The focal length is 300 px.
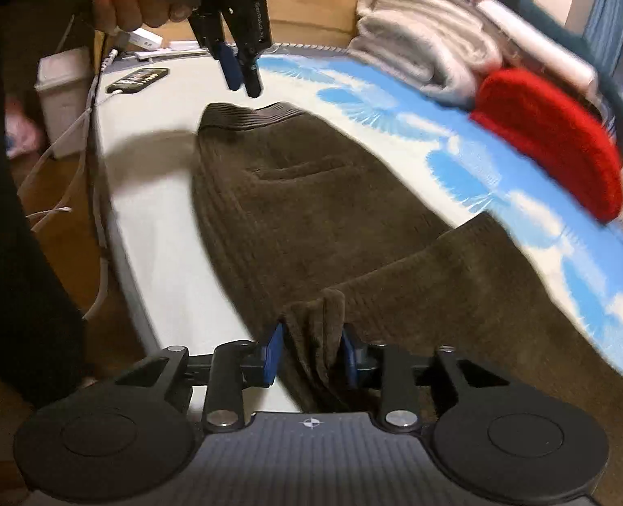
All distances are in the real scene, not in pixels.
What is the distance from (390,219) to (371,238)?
4.4 centimetres

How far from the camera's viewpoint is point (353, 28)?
1099 mm

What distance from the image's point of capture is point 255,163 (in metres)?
0.29

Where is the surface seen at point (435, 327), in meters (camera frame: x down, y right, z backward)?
(0.048, 0.079, -0.182)

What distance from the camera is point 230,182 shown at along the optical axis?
0.26 metres

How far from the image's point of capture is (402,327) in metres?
0.18

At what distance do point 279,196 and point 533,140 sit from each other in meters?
0.90

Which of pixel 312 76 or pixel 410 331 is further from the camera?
pixel 312 76

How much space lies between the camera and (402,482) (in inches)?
1.54

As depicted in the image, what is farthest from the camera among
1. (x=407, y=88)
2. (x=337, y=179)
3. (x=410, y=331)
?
(x=407, y=88)

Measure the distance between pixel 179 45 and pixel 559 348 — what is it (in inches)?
42.35

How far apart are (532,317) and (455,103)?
3.019 feet

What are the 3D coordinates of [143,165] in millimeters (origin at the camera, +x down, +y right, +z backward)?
(-97, -185, -293)

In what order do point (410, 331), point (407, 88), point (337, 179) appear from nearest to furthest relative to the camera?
point (410, 331) → point (337, 179) → point (407, 88)

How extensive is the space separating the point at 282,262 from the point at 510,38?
3.708 ft

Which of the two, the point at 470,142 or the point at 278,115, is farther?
the point at 470,142

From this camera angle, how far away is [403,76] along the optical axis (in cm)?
95.2

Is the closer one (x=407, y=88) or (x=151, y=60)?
(x=151, y=60)

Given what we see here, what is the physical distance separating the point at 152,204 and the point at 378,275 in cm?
20.5

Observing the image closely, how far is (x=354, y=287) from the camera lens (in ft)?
0.62

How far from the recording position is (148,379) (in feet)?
0.25

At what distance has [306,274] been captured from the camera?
8.12 inches

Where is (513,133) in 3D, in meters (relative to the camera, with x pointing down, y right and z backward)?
(-0.384, 0.641, -0.764)
